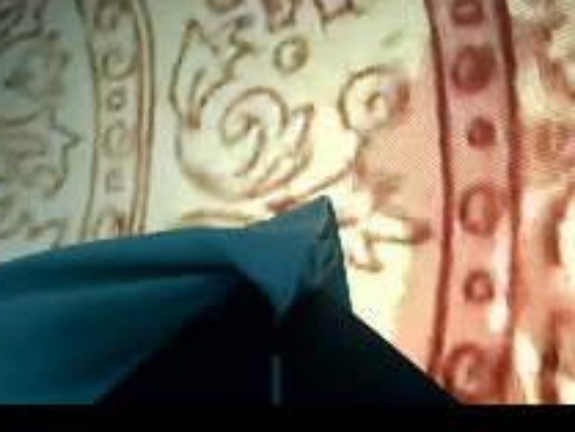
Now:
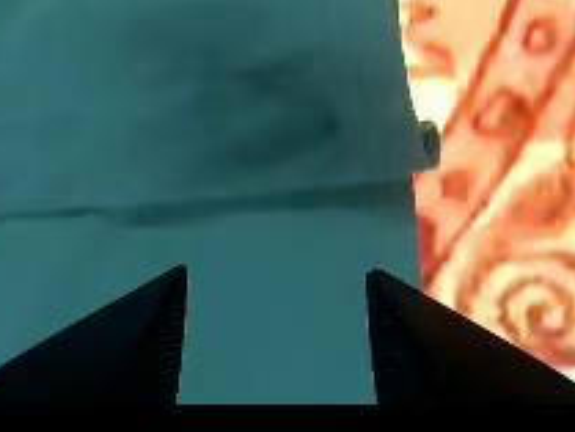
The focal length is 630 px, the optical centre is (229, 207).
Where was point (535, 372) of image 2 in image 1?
on the gripper
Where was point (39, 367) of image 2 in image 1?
on the gripper
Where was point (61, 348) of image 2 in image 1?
on the gripper
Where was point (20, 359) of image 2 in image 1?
on the gripper
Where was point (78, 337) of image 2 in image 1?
on the gripper
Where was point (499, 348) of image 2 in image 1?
on the gripper
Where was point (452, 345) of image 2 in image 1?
on the gripper
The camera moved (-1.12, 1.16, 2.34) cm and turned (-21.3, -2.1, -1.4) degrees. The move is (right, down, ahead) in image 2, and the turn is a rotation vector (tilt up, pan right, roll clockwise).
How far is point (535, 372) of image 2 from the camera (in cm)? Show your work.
Same point in image 1: it moves with the camera, so can't triangulate
Depth ≈ 11.2 cm
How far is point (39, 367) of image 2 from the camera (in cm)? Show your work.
Same point in image 1: it moves with the camera, so can't triangulate
Depth ≈ 11.4 cm
